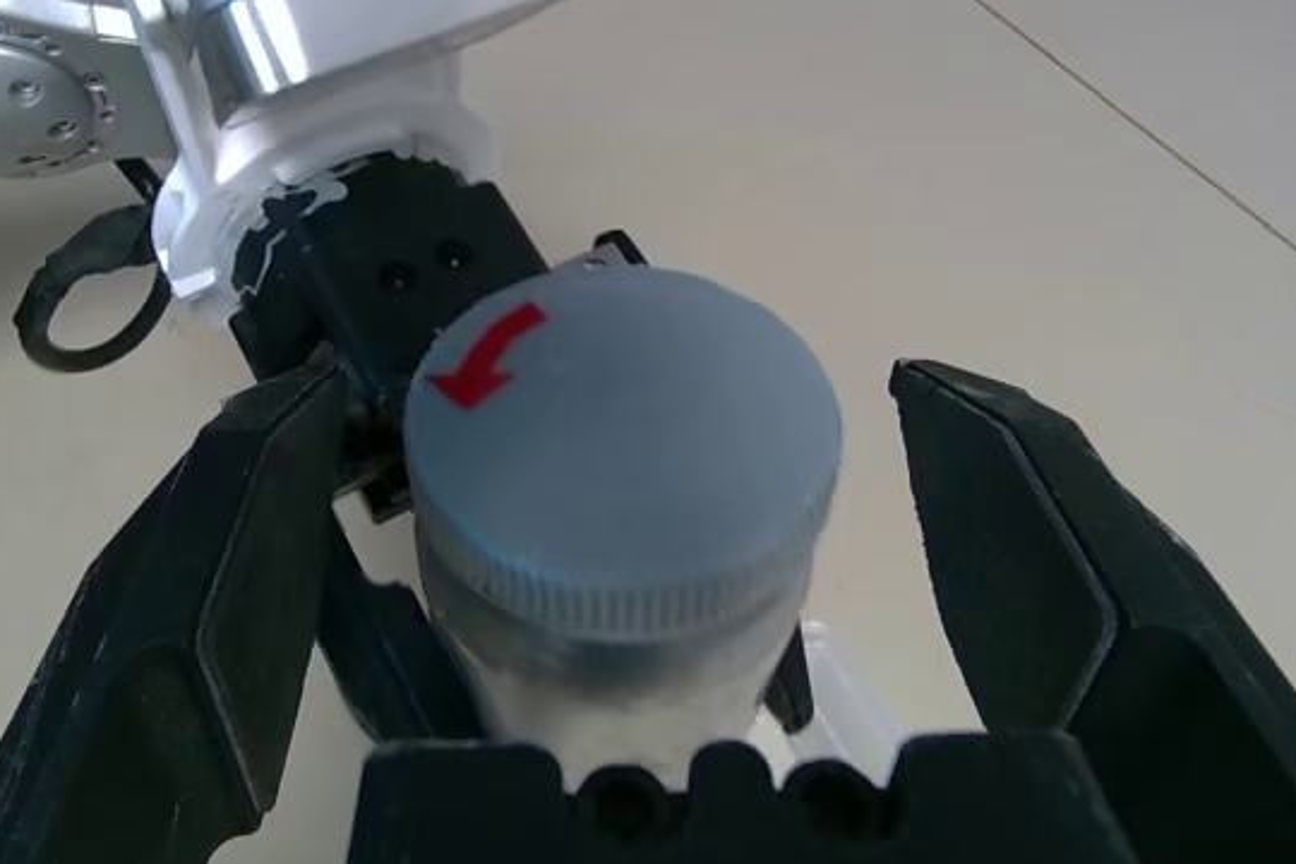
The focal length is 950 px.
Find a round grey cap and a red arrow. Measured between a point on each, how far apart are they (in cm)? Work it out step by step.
Round grey cap: pixel (625, 430), depth ≈ 11.4 cm
Red arrow: pixel (476, 378), depth ≈ 12.0 cm
Gap across the image ≈ 1.9 cm
Depth gap = 12.0 - 11.4 = 0.6 cm
Distance = √(gap across the image² + depth gap²) = √(1.9² + 0.6²) = 2.0 cm
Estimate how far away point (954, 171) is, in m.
0.476
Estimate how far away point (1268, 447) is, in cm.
36.6
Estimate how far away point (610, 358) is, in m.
0.121
